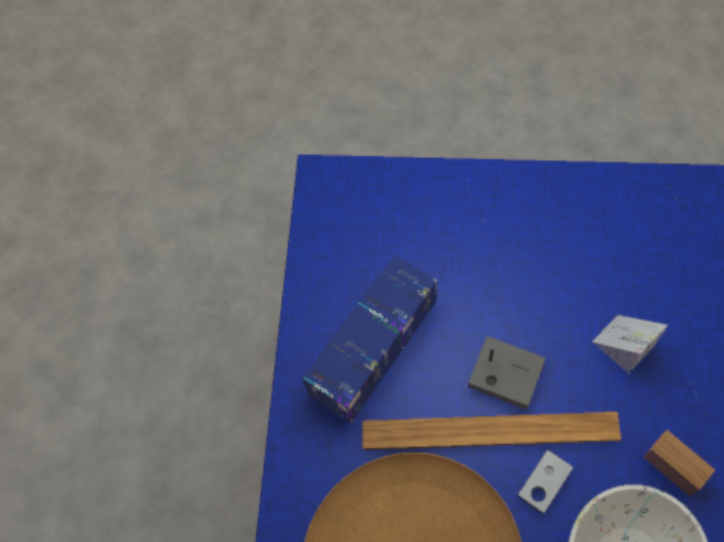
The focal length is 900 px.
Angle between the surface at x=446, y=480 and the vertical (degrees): 65
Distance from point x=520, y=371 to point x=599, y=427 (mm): 109
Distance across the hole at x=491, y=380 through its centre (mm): 13
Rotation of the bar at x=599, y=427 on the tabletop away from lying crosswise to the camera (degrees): 0
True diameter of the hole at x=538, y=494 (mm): 17
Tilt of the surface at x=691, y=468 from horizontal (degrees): 1
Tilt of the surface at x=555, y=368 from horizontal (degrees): 0
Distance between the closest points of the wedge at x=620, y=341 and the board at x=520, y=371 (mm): 64
